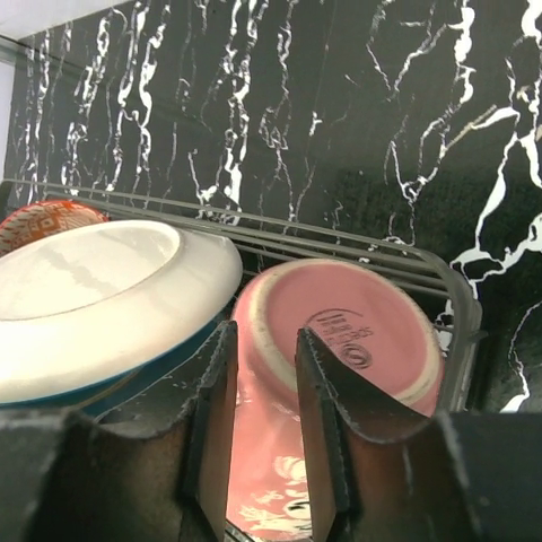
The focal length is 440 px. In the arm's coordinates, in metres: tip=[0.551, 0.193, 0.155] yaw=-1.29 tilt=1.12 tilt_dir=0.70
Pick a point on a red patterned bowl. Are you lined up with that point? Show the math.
Red patterned bowl: pixel (36, 220)
Going straight down, the gripper lands at: (278, 332)
Offset right in the picture: about -0.288 m
Offset up in the picture: about 0.088 m
Picture right, in the arm's axes = (cos(yaw), sin(yaw)) = (cos(-1.29), sin(-1.29)) = (0.277, -0.961)
Picture up, in the arm's axes = (-sin(yaw), cos(yaw)) = (0.961, 0.277)
Move = offset right * picture right + offset up * picture up = -0.288 * (0.277, -0.961) + 0.088 * (0.961, 0.277) = (0.005, 0.301) m
Target = tip + move = (0.551, 0.193) + (0.005, 0.301) = (0.556, 0.494) m
Distance to move = sqrt(0.005^2 + 0.301^2) = 0.301 m
Lined up (within 0.02 m)? 0.301 >= 0.02, so no
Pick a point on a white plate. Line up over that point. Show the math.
White plate: pixel (87, 304)
Going straight down, the gripper lands at: (278, 332)
Offset right in the picture: about -0.128 m
Offset up in the picture: about 0.013 m
Picture right, in the arm's axes = (cos(yaw), sin(yaw)) = (cos(-1.29), sin(-1.29)) = (0.277, -0.961)
Picture up, in the arm's axes = (-sin(yaw), cos(yaw)) = (0.961, 0.277)
Move = offset right * picture right + offset up * picture up = -0.128 * (0.277, -0.961) + 0.013 * (0.961, 0.277) = (-0.023, 0.127) m
Target = tip + move = (0.551, 0.193) + (-0.023, 0.127) = (0.528, 0.320) m
Distance to move = sqrt((-0.023)^2 + 0.127^2) = 0.129 m
Already lined up (within 0.02 m)? 0.129 >= 0.02, so no
